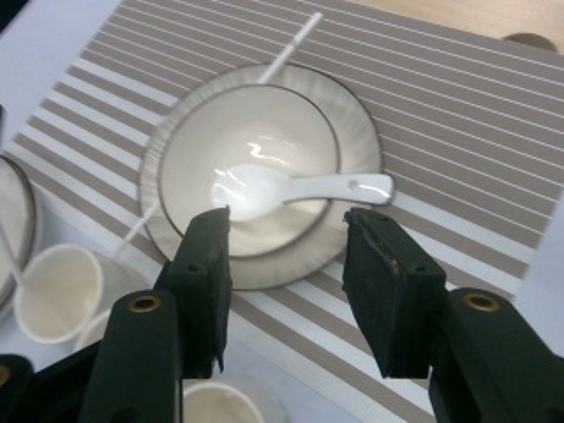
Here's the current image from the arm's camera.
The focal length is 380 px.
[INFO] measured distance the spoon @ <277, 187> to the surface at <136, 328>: 19 cm
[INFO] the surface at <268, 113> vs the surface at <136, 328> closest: the surface at <136, 328>
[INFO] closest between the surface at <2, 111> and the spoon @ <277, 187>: the surface at <2, 111>
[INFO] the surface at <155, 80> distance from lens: 37 cm
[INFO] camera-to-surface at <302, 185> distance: 23 cm
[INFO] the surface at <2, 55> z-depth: 42 cm
